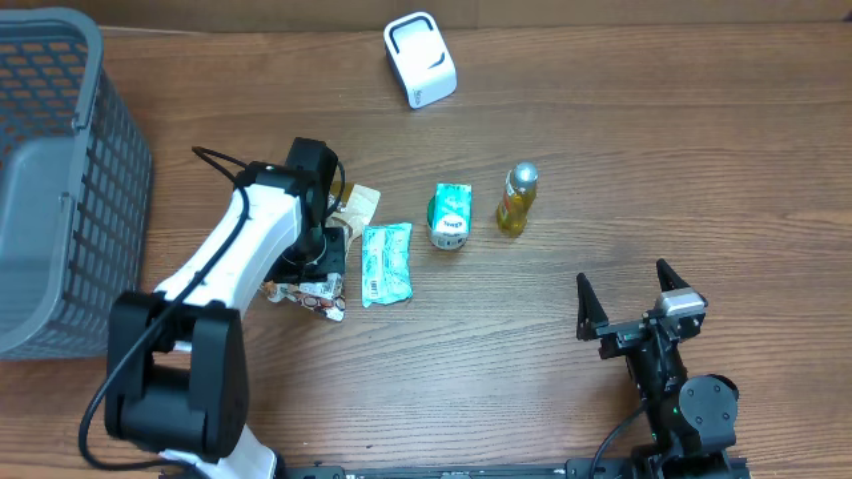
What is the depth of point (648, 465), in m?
0.667
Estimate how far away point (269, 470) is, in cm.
66.8
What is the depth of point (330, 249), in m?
0.792
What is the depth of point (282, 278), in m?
0.779
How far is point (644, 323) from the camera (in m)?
0.690
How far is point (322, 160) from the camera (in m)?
0.727
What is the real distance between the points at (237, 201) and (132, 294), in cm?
14.9
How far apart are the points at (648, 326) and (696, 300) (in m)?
0.067
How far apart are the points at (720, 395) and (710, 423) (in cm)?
3.0
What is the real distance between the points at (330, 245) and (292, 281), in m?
0.068
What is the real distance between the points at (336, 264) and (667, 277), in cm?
41.2
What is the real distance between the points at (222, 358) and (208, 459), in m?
0.096
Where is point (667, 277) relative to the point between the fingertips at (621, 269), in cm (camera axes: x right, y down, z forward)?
5.2, 0.9, -1.3
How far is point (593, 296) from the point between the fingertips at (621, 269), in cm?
6.3
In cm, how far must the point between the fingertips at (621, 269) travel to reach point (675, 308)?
7.9
